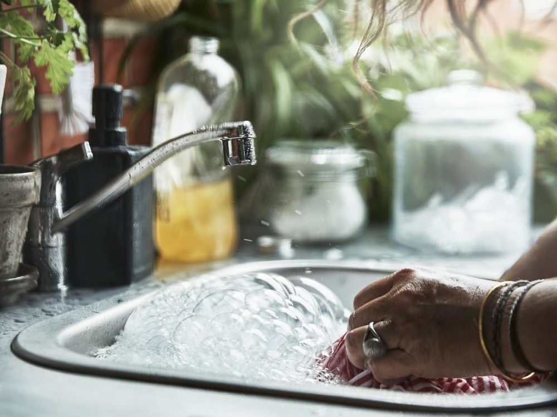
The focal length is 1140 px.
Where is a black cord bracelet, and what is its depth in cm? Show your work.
Position in the image: (515, 327)
Edge pixels: (521, 288), (521, 365)
Size in pixels = 365 - 288 = 77 px
Actual size ≈ 5.5 cm
Distance = focal length * actual size / size in pixels = 1140 * 5.5 / 77 = 81.4 cm
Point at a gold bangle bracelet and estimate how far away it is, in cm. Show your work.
Position in the image: (483, 342)
Edge pixels: (484, 295), (508, 380)
Size in pixels = sqrt((508 - 484)^2 + (380 - 295)^2) = 88 px
Actual size ≈ 6.4 cm
Distance = focal length * actual size / size in pixels = 1140 * 6.4 / 88 = 82.9 cm
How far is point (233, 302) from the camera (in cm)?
94.6
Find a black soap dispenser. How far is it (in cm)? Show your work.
Position in the image: (121, 219)
Edge pixels: (108, 84), (110, 286)
Size in pixels = sqrt((110 - 108)^2 + (286 - 84)^2) = 202 px
Actual size ≈ 18.7 cm
Distance = focal length * actual size / size in pixels = 1140 * 18.7 / 202 = 105.5 cm
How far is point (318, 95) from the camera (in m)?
1.437
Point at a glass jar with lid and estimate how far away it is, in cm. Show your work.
Position in the image: (463, 168)
Edge pixels: (460, 252), (468, 70)
Size in pixels = sqrt((468 - 460)^2 + (252 - 70)^2) = 182 px
Actual size ≈ 21.4 cm
Distance = focal length * actual size / size in pixels = 1140 * 21.4 / 182 = 134.0 cm
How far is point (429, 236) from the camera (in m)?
1.326
